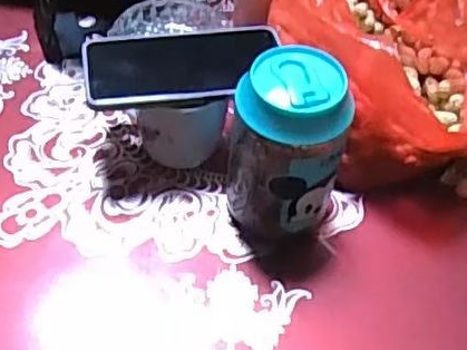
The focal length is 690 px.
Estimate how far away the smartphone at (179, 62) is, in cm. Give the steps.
Edges: (81, 60), (279, 45)
Actual size across the line of sight ~ 16.2 cm
Size in pixels = sqrt((279 - 81)**2 + (60 - 45)**2) = 199 px
Depth = focal length * actual size / size in pixels = 690 * 16.2 / 199 = 56.2 cm
